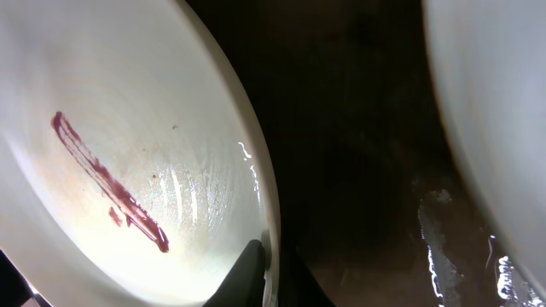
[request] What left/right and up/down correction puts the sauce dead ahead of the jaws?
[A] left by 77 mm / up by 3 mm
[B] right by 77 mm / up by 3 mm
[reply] [A]
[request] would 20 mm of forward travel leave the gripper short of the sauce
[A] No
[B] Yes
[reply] [B]
